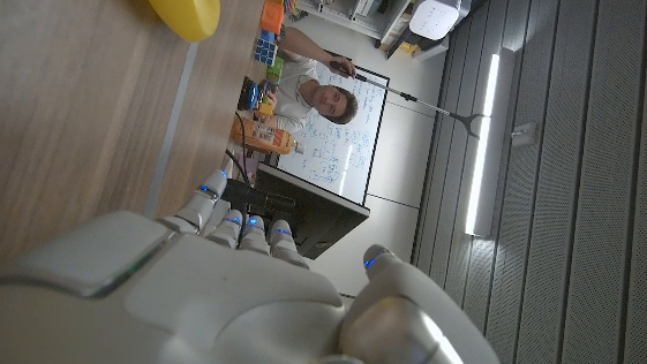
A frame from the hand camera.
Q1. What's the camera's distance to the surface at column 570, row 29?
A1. ~1.51 m

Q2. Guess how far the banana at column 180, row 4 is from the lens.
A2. ~0.16 m

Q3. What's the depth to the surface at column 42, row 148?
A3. ~0.11 m

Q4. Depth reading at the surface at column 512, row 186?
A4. ~1.61 m

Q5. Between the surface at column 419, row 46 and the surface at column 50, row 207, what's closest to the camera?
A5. the surface at column 50, row 207

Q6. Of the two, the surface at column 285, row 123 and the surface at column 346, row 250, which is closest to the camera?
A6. the surface at column 285, row 123

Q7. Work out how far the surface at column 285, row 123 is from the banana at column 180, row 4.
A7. ~1.37 m

